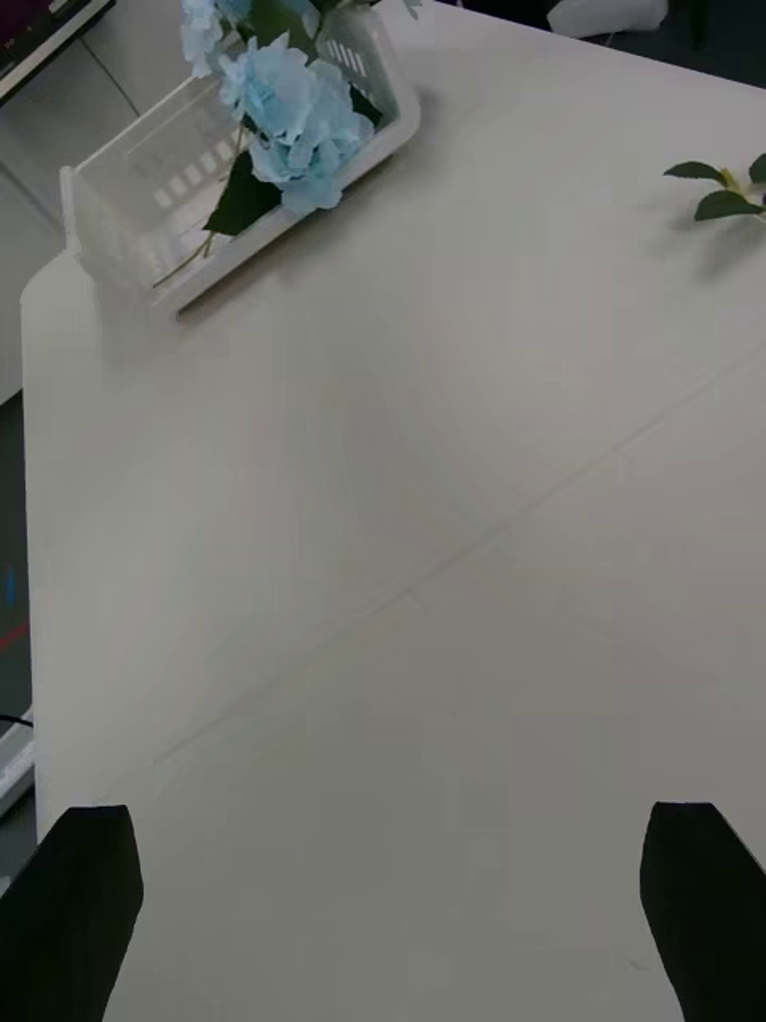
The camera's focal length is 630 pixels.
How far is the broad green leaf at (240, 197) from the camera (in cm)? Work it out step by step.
Actual span ~ 4.4 cm
Edge pixels: (225, 190), (267, 210)
Span in pixels = sqrt((267 - 225)**2 + (210 - 190)**2) = 47 px
Depth = focal length * actual span / span in pixels = 630 * 4.4 / 47 = 59.0 cm
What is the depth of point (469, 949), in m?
0.27
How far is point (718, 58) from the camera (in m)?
1.66
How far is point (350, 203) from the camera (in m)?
0.66
